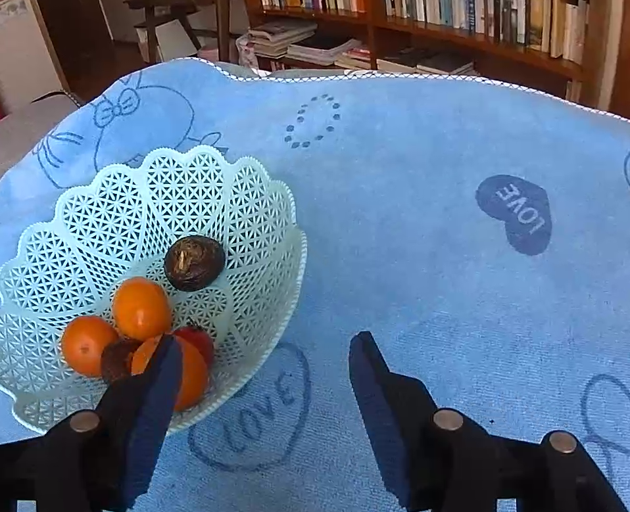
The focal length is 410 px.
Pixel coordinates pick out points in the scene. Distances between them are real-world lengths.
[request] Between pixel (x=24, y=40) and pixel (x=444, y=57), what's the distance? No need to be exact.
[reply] ~129 inches.
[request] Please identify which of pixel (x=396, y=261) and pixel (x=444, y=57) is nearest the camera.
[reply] Pixel (x=396, y=261).
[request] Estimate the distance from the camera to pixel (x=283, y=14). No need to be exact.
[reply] ~65 inches.
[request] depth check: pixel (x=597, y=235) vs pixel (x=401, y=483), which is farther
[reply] Pixel (x=597, y=235).
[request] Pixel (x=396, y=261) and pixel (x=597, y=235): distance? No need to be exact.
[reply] ~6 inches.
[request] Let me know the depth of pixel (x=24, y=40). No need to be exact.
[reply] ~94 inches.
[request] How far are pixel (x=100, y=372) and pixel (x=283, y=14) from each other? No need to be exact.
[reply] ~74 inches.
